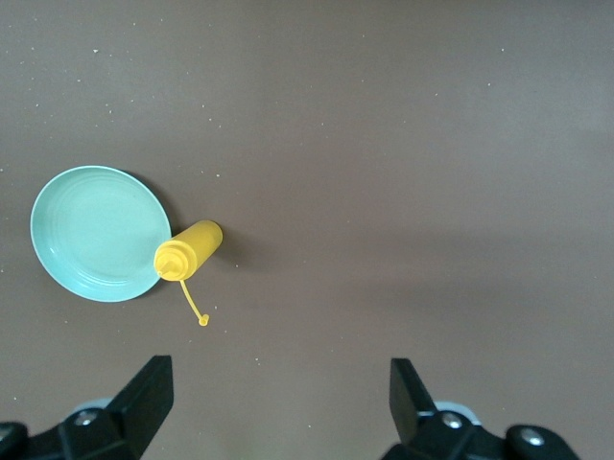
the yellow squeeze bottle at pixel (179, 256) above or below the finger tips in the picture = above
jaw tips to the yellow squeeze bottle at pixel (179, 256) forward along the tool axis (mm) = 240
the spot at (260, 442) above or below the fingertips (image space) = below
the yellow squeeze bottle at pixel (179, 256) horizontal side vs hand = left
